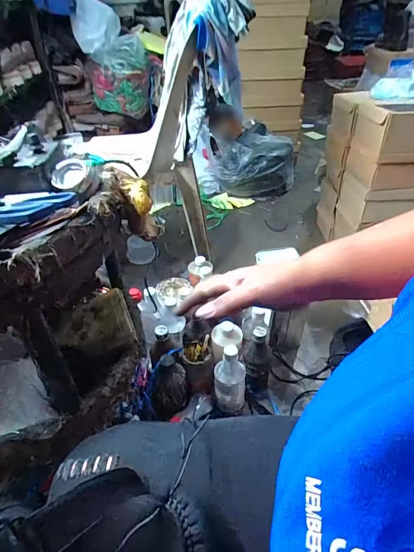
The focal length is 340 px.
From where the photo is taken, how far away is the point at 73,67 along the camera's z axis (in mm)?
1495

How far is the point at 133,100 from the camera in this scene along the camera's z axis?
157.4 centimetres

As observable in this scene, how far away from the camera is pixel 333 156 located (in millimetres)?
1200

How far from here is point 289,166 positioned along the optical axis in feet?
5.15

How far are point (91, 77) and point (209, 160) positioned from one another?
62.8cm

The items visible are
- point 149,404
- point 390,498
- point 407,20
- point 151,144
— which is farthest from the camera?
point 407,20

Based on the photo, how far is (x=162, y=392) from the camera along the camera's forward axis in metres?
0.73

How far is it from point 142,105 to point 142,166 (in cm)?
73.9

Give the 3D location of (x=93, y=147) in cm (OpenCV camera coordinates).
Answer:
(-36.2, -41.1, 108.6)

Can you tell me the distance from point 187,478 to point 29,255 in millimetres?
251

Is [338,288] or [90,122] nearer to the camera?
[338,288]

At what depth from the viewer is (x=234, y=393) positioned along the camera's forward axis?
0.76m

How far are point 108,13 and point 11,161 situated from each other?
143.2cm

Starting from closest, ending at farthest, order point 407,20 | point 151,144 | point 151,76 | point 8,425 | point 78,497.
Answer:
point 78,497 < point 8,425 < point 151,144 < point 151,76 < point 407,20

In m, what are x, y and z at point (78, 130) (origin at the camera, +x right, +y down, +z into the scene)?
(-0.602, -0.685, 1.600)

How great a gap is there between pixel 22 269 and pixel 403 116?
965 mm

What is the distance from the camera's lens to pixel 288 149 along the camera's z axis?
1.52 m

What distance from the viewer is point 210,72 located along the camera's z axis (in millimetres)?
774

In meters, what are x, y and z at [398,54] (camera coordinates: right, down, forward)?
(1.033, -1.200, 1.839)

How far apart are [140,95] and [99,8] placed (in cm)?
36.7

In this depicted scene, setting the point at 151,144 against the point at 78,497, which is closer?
the point at 78,497

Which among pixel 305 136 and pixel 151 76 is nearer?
pixel 151 76

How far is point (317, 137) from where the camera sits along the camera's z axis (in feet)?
7.46
